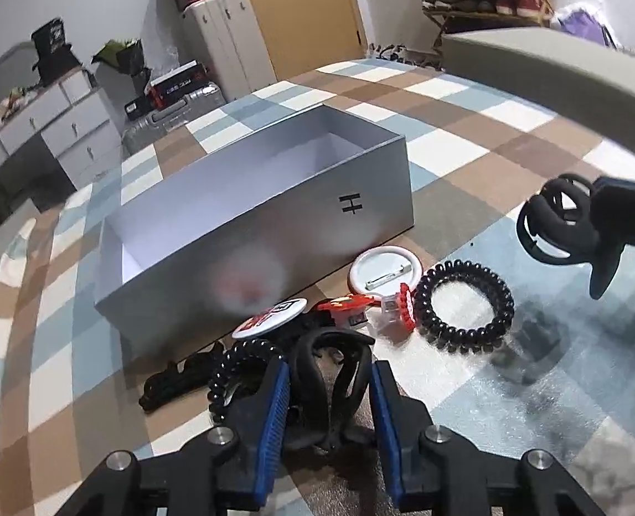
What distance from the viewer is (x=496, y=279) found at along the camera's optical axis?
16.3 cm

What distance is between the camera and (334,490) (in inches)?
4.70

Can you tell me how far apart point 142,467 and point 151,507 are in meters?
0.01

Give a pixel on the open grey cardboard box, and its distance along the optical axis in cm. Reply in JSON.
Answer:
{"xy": [272, 218], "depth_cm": 17.3}

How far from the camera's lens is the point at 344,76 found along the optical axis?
20.15 inches

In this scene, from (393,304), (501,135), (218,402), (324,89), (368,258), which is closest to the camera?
(218,402)

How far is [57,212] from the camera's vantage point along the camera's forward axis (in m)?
0.45

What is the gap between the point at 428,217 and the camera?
22.2 cm

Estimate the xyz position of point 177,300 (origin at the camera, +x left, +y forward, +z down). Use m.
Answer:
(0.077, 0.176, 0.022)

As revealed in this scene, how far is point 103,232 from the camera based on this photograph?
0.20 m

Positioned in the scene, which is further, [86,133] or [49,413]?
[86,133]

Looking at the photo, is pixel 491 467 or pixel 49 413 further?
pixel 49 413

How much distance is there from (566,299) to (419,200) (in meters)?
0.12

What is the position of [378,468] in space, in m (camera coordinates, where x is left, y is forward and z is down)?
(-0.026, 0.122, 0.088)

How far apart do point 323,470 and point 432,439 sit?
0.256ft

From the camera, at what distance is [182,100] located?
4.114ft

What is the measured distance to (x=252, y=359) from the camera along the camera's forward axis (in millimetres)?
149

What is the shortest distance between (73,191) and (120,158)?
39.4 centimetres
